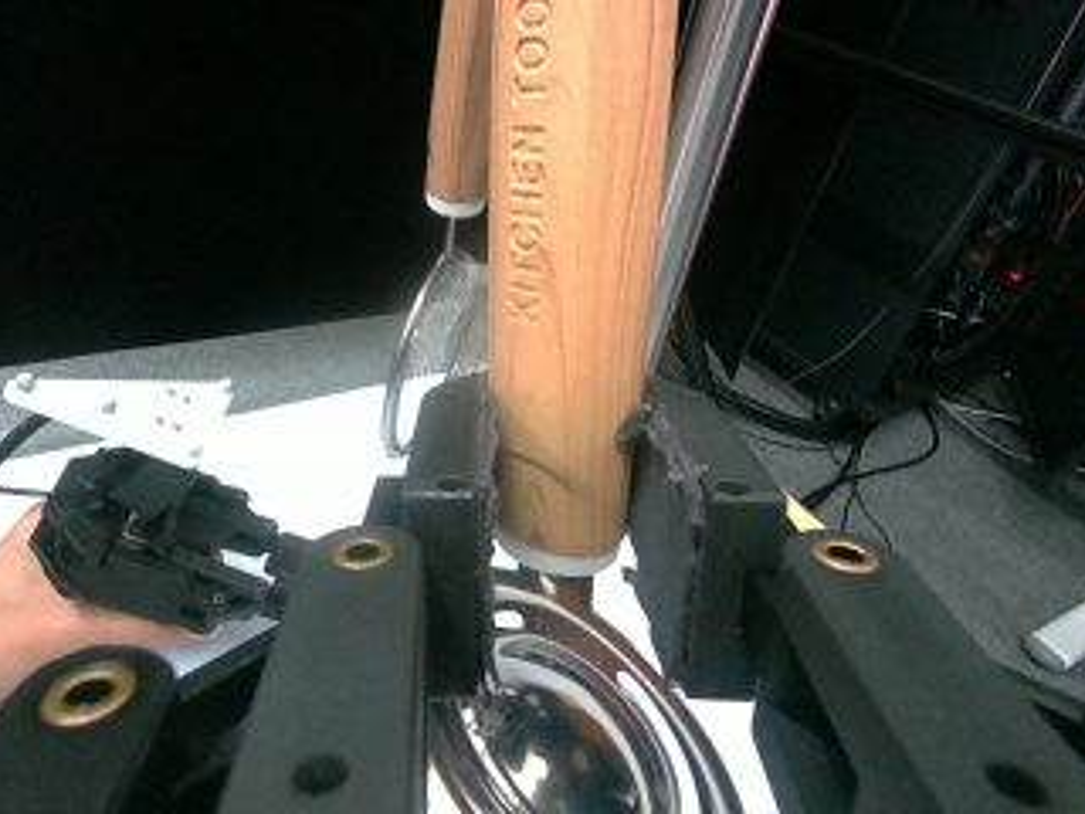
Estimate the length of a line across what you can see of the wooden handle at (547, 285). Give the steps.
True span ≈ 1.9 cm
Edge pixels: (492, 283), (648, 289)
Span in the image = √((648 - 492)² + (289 - 283)²) = 156 px
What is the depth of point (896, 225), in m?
1.379
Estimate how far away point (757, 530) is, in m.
0.075
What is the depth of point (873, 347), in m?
1.504
